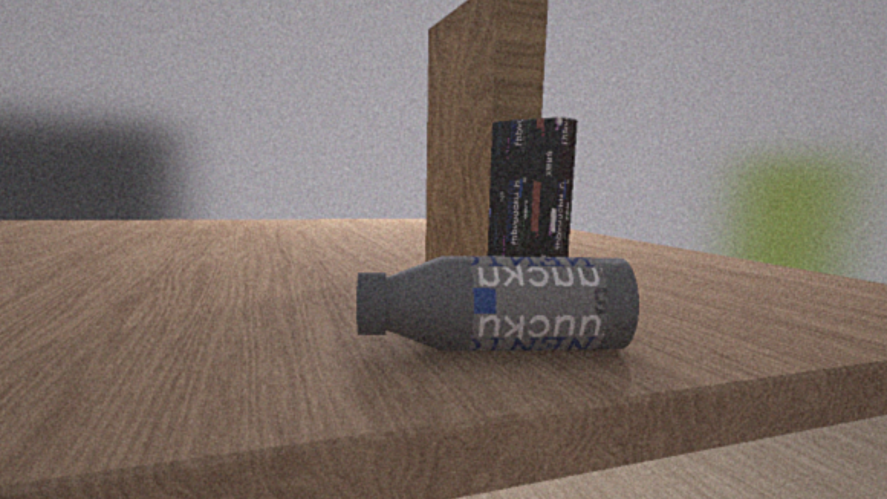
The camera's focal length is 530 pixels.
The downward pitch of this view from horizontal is 8 degrees.
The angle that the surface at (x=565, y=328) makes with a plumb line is 17 degrees.
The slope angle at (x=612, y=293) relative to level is 65 degrees.
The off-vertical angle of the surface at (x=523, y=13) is 0 degrees.
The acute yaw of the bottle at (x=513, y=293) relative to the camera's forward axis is 85 degrees.
